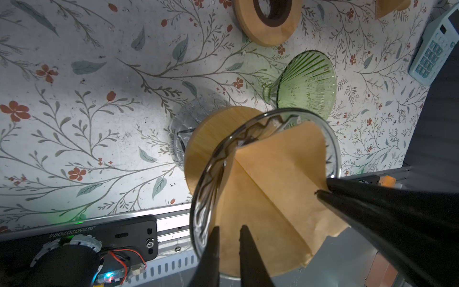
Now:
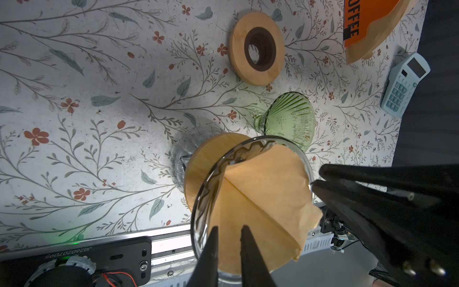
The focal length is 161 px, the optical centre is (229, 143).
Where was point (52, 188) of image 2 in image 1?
[43, 168]
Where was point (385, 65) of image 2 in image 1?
[421, 20]
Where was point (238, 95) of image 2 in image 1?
[245, 59]
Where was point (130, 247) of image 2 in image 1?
[135, 225]
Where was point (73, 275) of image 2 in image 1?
[79, 254]
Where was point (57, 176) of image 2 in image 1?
[47, 155]
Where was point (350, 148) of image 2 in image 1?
[368, 121]
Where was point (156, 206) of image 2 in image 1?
[158, 184]
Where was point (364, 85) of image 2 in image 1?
[393, 46]
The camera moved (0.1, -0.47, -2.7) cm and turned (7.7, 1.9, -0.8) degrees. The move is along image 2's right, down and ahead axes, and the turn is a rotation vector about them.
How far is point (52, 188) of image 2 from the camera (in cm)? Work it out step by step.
Same point in image 1: (43, 168)
Lens distortion: small
Without the rotation = (43, 168) rotated by (-7.7, -1.9, 0.8) degrees = (23, 189)
Disparity in x = 23 - 52 = -29 px
Pixels from centre = 23 - 229 = -206 px
Depth = (focal length * move right - pixels from centre * move ahead) / disparity = (161 * 0.1 - (-206) * (-2.7)) / (-29) = (16.1 - 556.2) / (-29) = -540.1 / (-29) = 18.6 cm
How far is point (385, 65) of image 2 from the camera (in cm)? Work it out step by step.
Same point in image 1: (421, 20)
Lens distortion: small, but non-square pixels can throw off triangulation
Depth ~ 45.2 cm
